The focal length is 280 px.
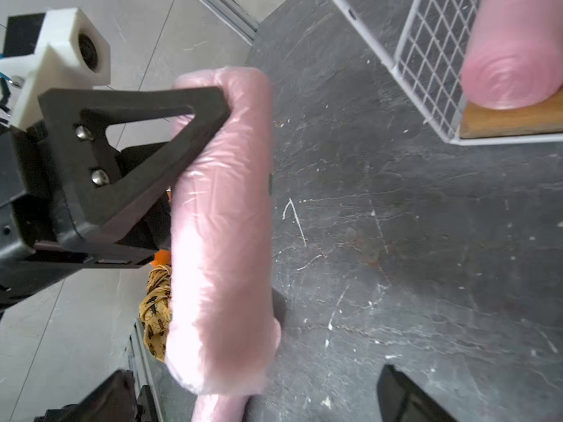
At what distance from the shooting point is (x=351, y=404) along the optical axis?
194 millimetres

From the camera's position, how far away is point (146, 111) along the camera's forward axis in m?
0.13

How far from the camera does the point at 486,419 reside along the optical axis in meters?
0.14

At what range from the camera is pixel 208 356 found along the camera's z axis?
11.1cm

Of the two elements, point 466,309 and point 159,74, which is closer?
point 466,309

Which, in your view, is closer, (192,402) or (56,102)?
(56,102)

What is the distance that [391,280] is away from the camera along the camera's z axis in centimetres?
20.4

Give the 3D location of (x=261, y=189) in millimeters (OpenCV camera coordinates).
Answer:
(-10, -9, 132)

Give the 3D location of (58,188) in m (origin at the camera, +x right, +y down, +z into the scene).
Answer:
(-0.090, -0.008, 0.106)

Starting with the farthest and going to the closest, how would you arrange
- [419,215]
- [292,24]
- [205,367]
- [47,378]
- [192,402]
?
[47,378], [292,24], [192,402], [419,215], [205,367]

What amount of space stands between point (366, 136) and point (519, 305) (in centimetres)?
17.0

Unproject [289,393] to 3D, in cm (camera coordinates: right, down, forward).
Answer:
(0.6, 14.8, 23.7)

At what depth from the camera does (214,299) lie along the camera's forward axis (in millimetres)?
116

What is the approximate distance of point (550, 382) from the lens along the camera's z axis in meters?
0.13

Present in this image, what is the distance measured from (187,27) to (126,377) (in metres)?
0.74

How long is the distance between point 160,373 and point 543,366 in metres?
0.49

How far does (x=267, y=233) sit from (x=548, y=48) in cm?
14.4

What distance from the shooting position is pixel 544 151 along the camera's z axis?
0.541 feet

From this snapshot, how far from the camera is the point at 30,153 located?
0.347 feet

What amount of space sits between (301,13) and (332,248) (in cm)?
41.1

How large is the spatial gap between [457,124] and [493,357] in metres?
0.14

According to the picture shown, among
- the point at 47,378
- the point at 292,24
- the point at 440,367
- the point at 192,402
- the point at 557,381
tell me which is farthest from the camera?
the point at 47,378

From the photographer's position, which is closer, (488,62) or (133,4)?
(488,62)
